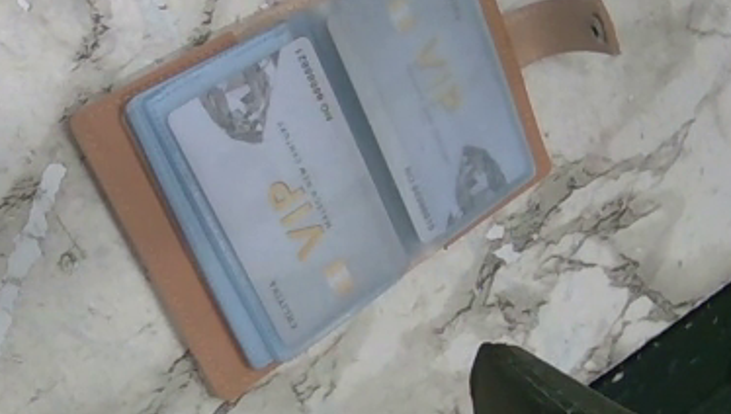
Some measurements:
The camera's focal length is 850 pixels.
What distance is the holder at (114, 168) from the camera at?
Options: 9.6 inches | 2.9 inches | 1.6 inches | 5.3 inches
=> 9.6 inches
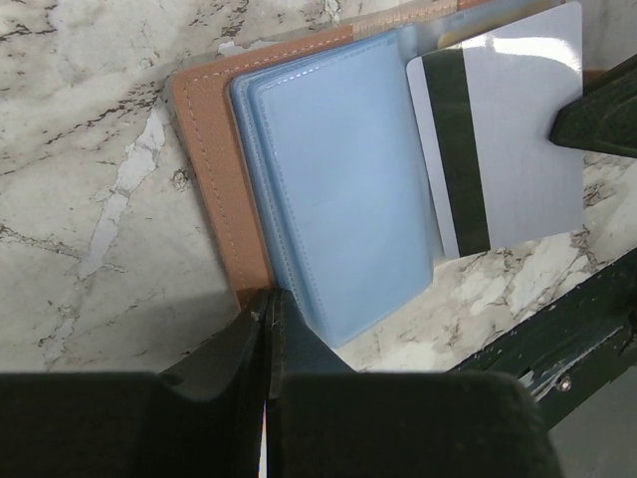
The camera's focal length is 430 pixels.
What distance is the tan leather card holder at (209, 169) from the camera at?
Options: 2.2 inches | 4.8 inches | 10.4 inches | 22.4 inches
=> 4.8 inches
